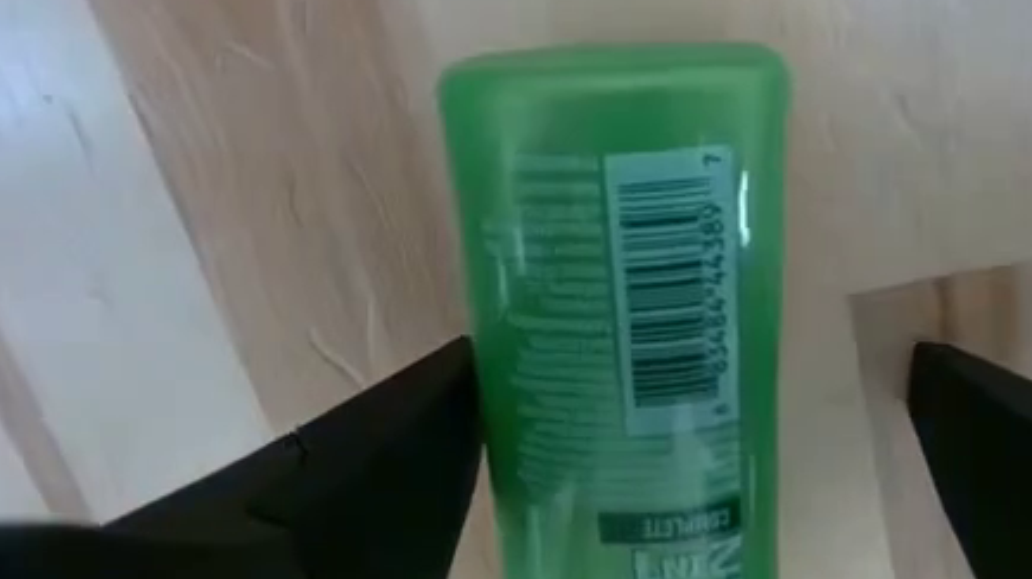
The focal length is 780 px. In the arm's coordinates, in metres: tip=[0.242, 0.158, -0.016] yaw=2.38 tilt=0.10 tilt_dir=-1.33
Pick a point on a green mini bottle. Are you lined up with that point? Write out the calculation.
Green mini bottle: at (620, 333)
Where the gripper would land: (706, 372)
Error right in the image ≈ -0.010 m
Error up in the image ≈ 0.016 m
Image right, in the arm's axes = (cos(yaw), sin(yaw)) = (cos(2.38), sin(2.38)) = (-0.724, 0.690)
Image up, in the arm's axes = (-sin(yaw), cos(yaw)) = (-0.690, -0.724)
Move = error right × image right + error up × image up = -0.010 × (-0.724, 0.690) + 0.016 × (-0.690, -0.724) = (-0.004, -0.018) m
New position = tip + move = (0.242, 0.158) + (-0.004, -0.018) = (0.238, 0.140) m
Length of the move = √((-0.004)² + (-0.018)²) = 0.018 m
Lined up (within 0.02 m)? 0.018 < 0.02, so yes
